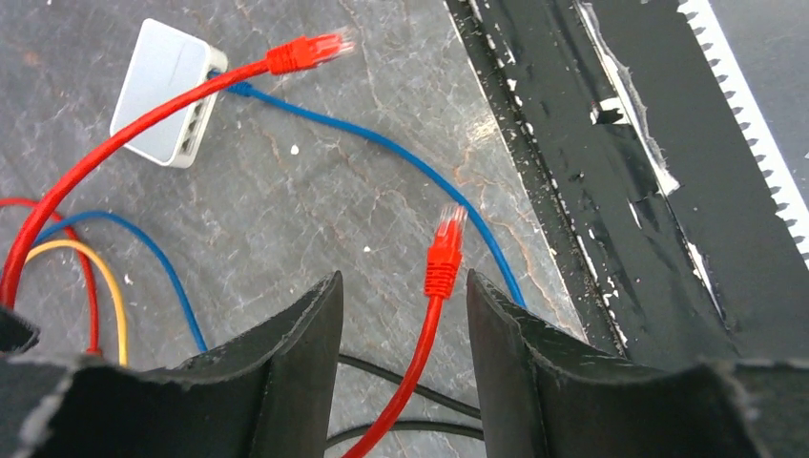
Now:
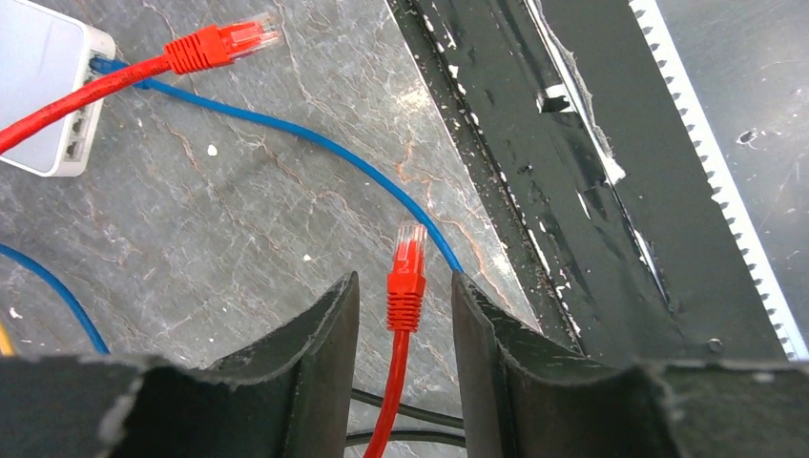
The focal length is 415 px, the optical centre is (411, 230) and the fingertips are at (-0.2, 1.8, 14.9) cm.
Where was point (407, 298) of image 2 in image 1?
[443, 268]
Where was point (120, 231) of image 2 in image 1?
[214, 216]
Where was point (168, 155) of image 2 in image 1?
[258, 152]
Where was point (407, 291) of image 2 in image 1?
[444, 262]
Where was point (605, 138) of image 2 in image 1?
[659, 150]
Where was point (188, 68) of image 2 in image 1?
[281, 70]
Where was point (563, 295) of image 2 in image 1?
[610, 303]
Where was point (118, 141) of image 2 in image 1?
[221, 140]
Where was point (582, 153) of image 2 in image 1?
[635, 163]
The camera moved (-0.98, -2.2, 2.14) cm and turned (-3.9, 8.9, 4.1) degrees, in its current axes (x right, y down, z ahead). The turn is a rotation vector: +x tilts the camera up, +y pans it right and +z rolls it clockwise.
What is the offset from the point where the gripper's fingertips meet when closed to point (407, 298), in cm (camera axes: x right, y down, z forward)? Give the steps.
In image 1: (443, 268)
Lens distortion: small
Corrected for the turn = (443, 268) rotated by (3.9, -8.9, -4.1) degrees = (380, 240)
Disparity in y = 240 − 298 = -58 px
Pixels from centre = 240 − 230 = 10 px
Depth = (focal length × move down − pixels from centre × move ahead) / disparity = (415 × (-2.2) − 10 × 2.14) / (-58) = (-913 − 21.4) / (-58) = -934.4 / (-58) = 16.1 cm
Right of the camera = (x − centre x) × depth / focal length = (407 − 411) × 16.1 / 415 = -0.2 cm
Down from the camera = (y − centre y) × depth / focal length = (298 − 230) × 16.1 / 415 = 2.6 cm
From the fingertips = (right, down, depth) − fingertips = (-0.2, 2.6, 16.1) − (-0.2, 1.8, 14.9) = (0.0, 0.8, 1.2) cm
If I closed now, would that point be between the fingertips? maybe
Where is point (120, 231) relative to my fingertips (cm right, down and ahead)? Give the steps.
In image 1: (214, 216)
Lens distortion: small
Corrected for the turn = (214, 216) rotated by (3.9, -8.9, -4.1) degrees = (125, 203)
Disparity in y = 203 − 231 = -28 px
Pixels from centre = 203 − 230 = -27 px
Depth = (focal length × move down − pixels from centre × move ahead) / disparity = (415 × (-2.2) − (-27) × 2.14) / (-28) = (-913 − (-57.78)) / (-28) = -855.22 / (-28) = 30.5 cm
Right of the camera ≈ -21.6 cm
Down from the camera ≈ 0.0 cm
From the fingertips = (right, down, depth) − fingertips = (-21.6, 0.0, 30.5) − (-0.2, 1.8, 14.9) = (-21.4, -1.8, 15.6) cm
If I closed now, would that point be between the fingertips? no
